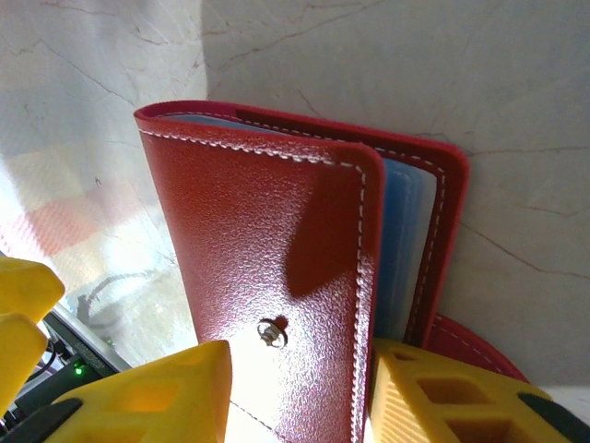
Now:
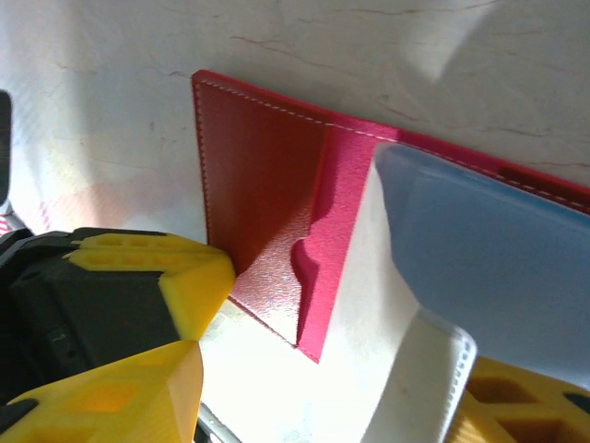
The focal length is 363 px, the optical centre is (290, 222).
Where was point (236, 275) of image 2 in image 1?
moved
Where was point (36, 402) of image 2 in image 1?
on the gripper
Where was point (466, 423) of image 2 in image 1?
on the gripper
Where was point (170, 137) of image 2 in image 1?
[39, 114]
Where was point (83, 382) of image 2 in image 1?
on the gripper
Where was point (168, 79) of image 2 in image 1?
[19, 58]
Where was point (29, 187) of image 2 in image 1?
out of view
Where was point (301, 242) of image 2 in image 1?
moved
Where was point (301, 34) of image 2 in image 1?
out of view
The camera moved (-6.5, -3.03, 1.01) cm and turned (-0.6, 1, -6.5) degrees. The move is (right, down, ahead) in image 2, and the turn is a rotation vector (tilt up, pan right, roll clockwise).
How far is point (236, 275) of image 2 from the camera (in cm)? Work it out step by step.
Same point in image 1: it moved, so can't triangulate
Depth by eye ≈ 16.7 cm
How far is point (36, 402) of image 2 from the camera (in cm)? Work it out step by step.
Same point in image 1: it moves with the camera, so can't triangulate
Depth by eye ≈ 6.3 cm
